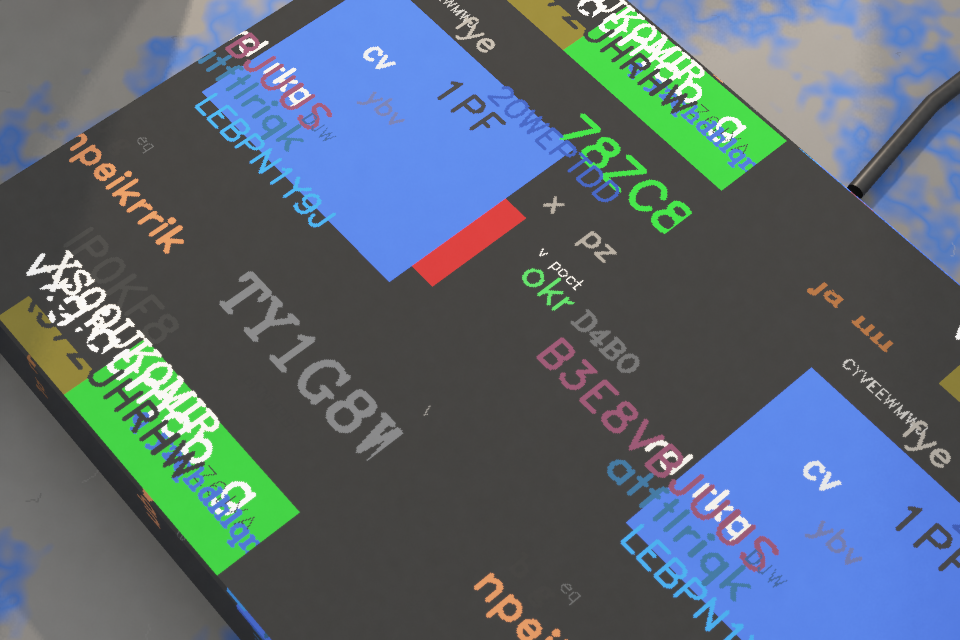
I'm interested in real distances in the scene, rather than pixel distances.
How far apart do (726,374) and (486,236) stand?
0.06m

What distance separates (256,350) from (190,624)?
0.196ft

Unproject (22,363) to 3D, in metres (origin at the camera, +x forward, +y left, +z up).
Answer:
(0.372, 0.100, -0.010)

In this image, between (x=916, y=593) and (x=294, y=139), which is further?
(x=294, y=139)

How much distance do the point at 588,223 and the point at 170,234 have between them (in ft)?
0.30

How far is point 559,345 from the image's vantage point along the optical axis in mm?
366

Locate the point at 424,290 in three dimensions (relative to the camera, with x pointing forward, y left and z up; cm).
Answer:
(37.2, 1.2, 0.6)

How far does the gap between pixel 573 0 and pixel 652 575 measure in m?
0.15

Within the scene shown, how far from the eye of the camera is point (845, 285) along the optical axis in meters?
0.38

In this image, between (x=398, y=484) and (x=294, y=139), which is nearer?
(x=398, y=484)

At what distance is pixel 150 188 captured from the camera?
1.258 feet

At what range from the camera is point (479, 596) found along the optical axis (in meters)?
0.34

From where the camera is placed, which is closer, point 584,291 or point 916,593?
point 916,593

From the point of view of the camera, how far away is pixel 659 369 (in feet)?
1.19

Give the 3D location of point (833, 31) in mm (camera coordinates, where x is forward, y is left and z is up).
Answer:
(447, -93, 76)

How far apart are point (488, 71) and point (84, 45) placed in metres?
0.11

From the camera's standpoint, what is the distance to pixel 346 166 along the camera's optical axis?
38.8 centimetres

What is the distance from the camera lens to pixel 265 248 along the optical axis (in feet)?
1.24

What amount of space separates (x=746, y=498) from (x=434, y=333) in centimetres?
7.5

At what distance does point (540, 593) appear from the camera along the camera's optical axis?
13.29 inches

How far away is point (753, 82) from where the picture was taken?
43.8 centimetres
